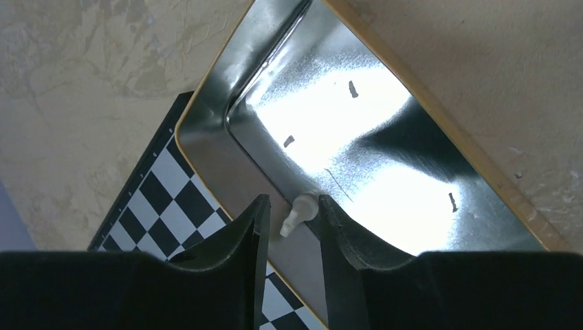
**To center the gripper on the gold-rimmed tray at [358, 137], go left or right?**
right

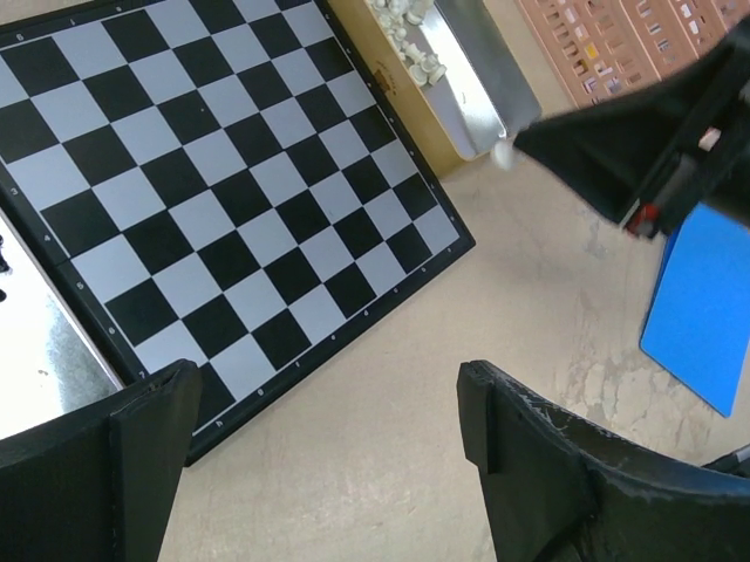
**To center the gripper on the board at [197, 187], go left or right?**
left

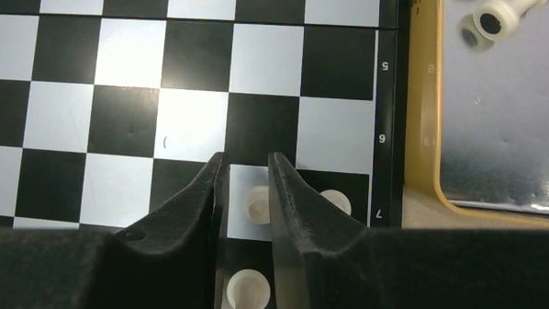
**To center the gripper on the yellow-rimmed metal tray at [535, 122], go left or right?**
right

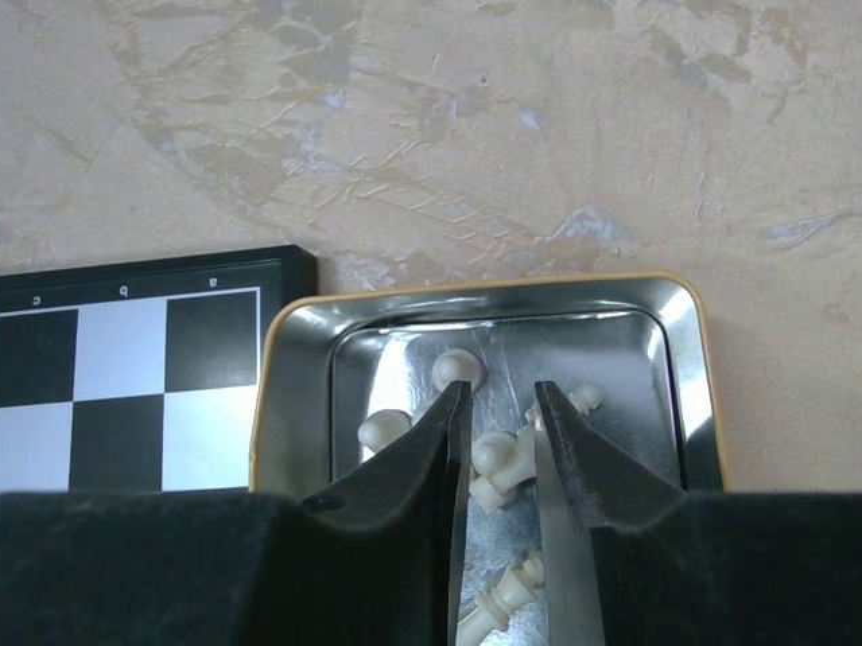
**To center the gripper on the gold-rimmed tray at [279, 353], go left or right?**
left

